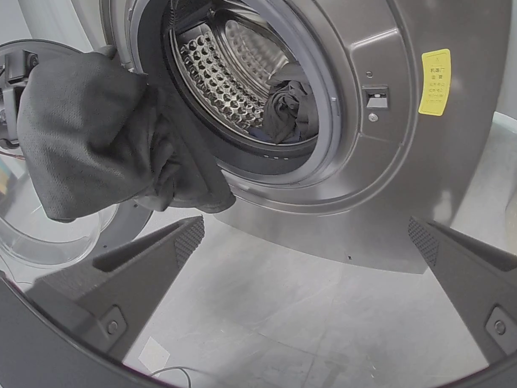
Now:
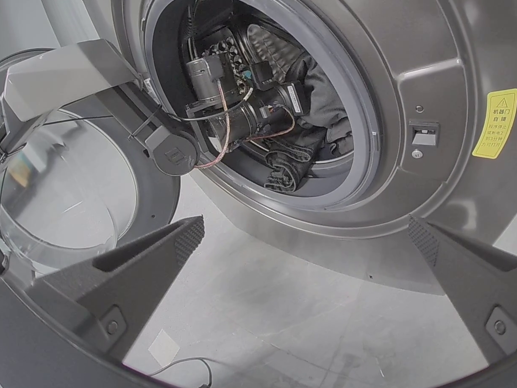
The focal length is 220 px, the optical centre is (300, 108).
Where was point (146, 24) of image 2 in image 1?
[133, 13]
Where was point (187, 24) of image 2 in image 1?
[169, 16]
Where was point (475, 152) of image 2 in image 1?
[421, 109]
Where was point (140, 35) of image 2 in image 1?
[125, 25]
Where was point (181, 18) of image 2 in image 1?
[164, 10]
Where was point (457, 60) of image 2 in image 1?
[395, 29]
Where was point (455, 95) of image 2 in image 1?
[397, 59]
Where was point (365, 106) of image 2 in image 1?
[324, 74]
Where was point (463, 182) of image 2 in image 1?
[416, 141]
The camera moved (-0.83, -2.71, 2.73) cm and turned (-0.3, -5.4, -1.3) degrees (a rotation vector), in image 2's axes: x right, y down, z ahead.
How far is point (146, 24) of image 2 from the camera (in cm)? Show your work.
Match in image 1: (133, 13)
Lens distortion: too large to triangulate
Estimated depth ≈ 21.8 cm
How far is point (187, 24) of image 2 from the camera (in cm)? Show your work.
Match in image 1: (169, 16)
Lens distortion: too large to triangulate
Estimated depth ≈ 27.2 cm
